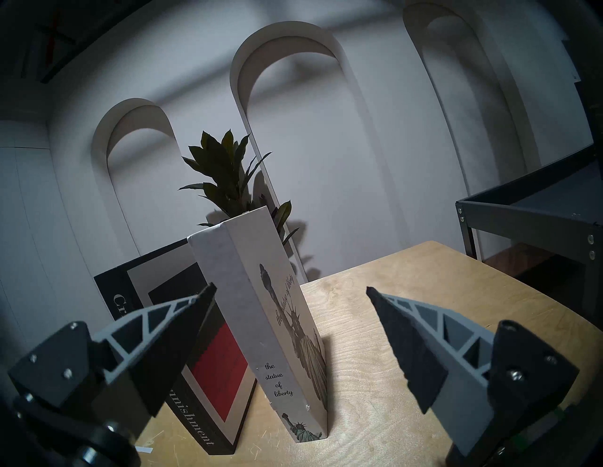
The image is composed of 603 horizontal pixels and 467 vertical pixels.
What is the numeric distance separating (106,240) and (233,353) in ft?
6.343

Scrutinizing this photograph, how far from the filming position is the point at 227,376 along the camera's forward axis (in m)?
0.302

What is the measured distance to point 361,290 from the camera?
0.541 metres

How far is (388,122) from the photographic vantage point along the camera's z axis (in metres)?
1.428

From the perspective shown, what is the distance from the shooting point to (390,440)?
0.659 ft

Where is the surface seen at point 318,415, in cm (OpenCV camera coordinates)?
(2.6, 21.0, 23.8)

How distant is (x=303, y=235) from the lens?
5.838ft

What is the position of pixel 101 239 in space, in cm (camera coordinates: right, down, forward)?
(-155.9, 5.8, 165.0)

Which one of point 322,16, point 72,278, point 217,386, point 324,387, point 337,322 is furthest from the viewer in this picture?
point 72,278

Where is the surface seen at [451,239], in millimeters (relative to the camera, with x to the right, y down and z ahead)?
(1112, 58, 1529)

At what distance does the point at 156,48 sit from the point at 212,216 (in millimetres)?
1340

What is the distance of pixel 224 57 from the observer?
55.38 inches

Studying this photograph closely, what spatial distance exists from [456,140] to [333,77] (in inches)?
41.06

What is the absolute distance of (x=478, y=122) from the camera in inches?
60.95

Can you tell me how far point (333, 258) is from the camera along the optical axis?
1792 mm

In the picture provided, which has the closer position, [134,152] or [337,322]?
[337,322]

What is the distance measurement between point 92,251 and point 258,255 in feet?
7.156

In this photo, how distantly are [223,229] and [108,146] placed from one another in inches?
90.37

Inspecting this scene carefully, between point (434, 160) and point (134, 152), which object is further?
point (134, 152)

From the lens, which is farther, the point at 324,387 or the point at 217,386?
the point at 324,387

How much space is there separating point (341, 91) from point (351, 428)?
185.8 cm

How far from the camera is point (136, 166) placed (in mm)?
1743

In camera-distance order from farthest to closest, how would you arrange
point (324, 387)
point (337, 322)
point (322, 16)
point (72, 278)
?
1. point (72, 278)
2. point (322, 16)
3. point (337, 322)
4. point (324, 387)
